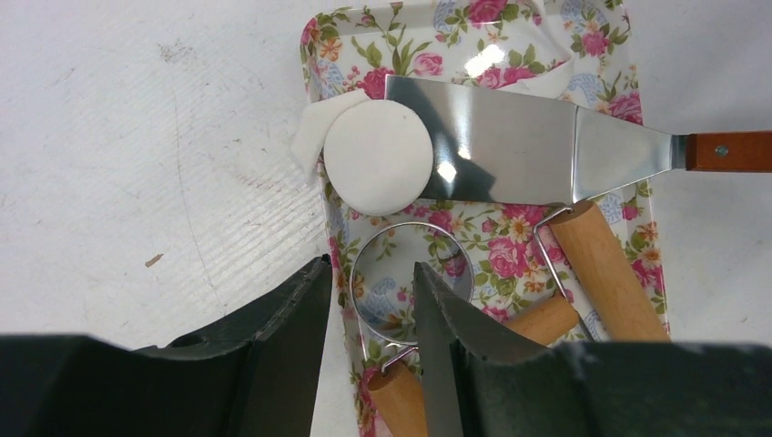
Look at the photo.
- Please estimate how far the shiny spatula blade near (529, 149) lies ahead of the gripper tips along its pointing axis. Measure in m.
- roughly 0.121 m
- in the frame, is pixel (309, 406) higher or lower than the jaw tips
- lower
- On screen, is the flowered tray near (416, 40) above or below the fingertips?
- above
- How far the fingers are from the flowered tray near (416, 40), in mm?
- roughly 173 mm
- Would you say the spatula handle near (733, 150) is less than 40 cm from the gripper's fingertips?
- yes
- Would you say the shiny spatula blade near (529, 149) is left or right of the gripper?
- right
